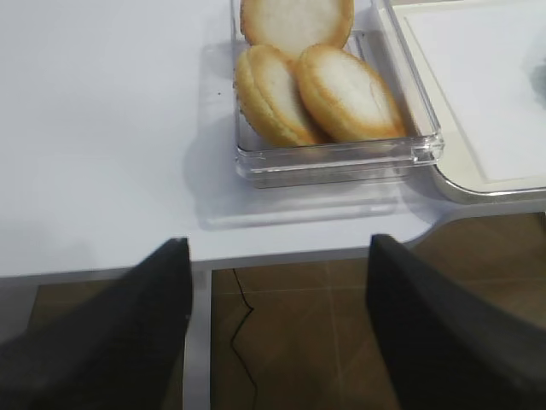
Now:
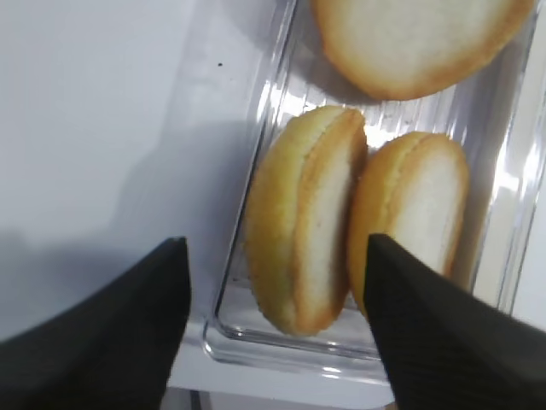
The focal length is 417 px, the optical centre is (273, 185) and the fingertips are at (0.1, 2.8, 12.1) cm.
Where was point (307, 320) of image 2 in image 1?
[283, 116]
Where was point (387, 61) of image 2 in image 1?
[297, 44]
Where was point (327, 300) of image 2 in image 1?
[298, 119]
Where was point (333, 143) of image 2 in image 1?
[266, 52]
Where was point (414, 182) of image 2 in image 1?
[321, 58]
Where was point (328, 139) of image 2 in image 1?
[260, 49]
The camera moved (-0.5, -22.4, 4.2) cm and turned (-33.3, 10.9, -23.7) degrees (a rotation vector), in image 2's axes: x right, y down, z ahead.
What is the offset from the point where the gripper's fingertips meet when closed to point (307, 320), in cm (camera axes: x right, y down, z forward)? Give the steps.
Match in image 1: (283, 116)
Lens distortion: small
With the camera's turn undone = (283, 116) rotated by (33.3, -10.9, 23.7) degrees = (292, -197)
Shift in y = -197 − 320 = -517 px
Pixels from centre = -197 − 185 = -382 px
Depth = (focal length × move down − pixels from centre × move ahead) ÷ shift = (417 × (-22.4) − (-382) × 4.2) ÷ (-517) = (-9340.8 − (-1604.4)) ÷ (-517) = -7736.4 ÷ (-517) = 15.0 cm
Right of the camera = (x − centre x) × depth ÷ focal length = (307 − 273) × 15.0 ÷ 417 = 1.2 cm
Down from the camera = (y − centre y) × depth ÷ focal length = (320 − 185) × 15.0 ÷ 417 = 4.9 cm
From the fingertips = (right, down, depth) − fingertips = (1.2, 4.9, 15.0) − (0.1, 2.8, 12.1) = (1.1, 2.1, 2.9) cm
If I closed now, would that point be between the fingertips? no
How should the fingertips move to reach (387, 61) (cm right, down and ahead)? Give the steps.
Match in image 1: (297, 44)
Lens distortion: small
With the camera's turn undone = (297, 44) rotated by (33.3, -10.9, 23.7) degrees = (359, -315)
Shift in y = -315 − 61 = -376 px
Pixels from centre = -315 − 185 = -500 px
Depth = (focal length × move down − pixels from centre × move ahead) ÷ shift = (417 × (-22.4) − (-500) × 4.2) ÷ (-376) = (-9340.8 − (-2100)) ÷ (-376) = -7240.8 ÷ (-376) = 19.3 cm
Right of the camera = (x − centre x) × depth ÷ focal length = (387 − 273) × 19.3 ÷ 417 = 5.3 cm
Down from the camera = (y − centre y) × depth ÷ focal length = (61 − 185) × 19.3 ÷ 417 = -5.7 cm
From the fingertips = (right, down, depth) − fingertips = (5.3, -5.7, 19.3) − (0.1, 2.8, 12.1) = (5.2, -8.5, 7.2) cm
If I closed now, would that point be between the fingertips? no
